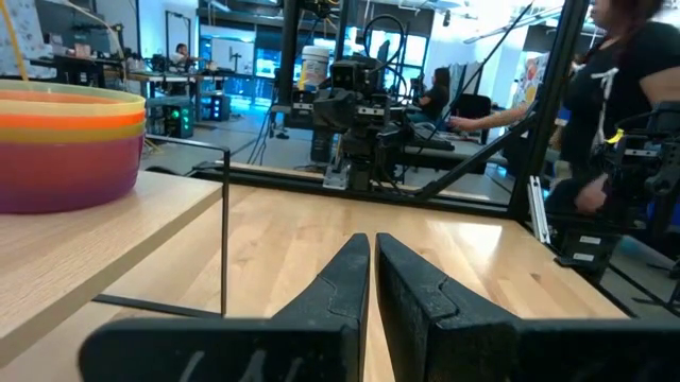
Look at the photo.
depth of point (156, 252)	0.45 meters
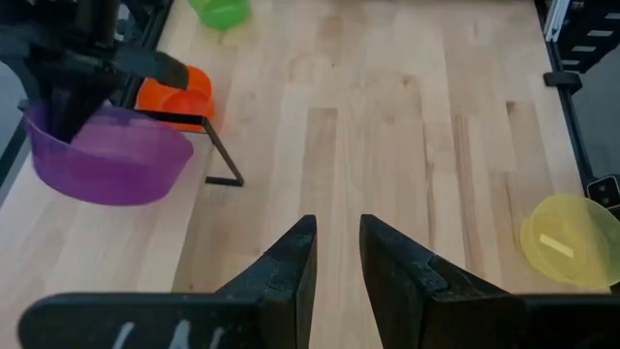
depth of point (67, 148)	0.22 meters
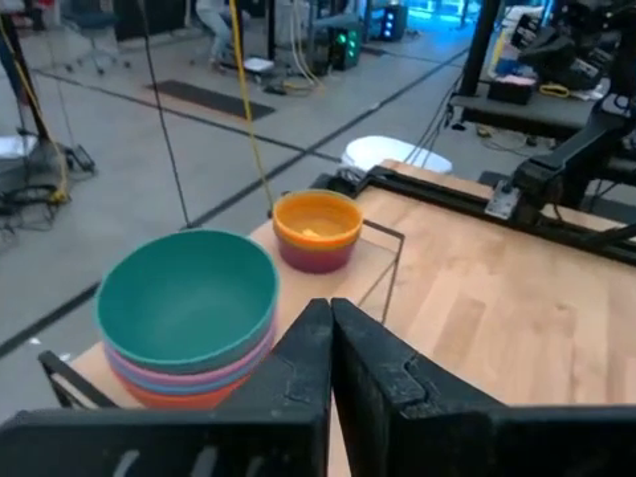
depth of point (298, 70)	4.80 meters
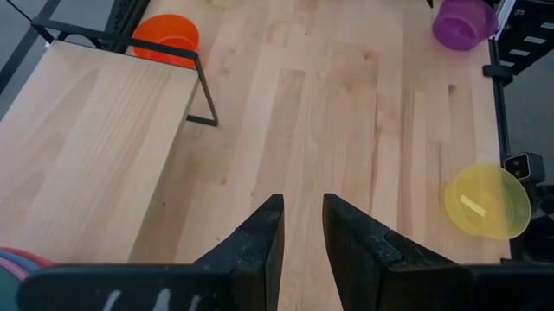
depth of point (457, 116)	0.52 meters
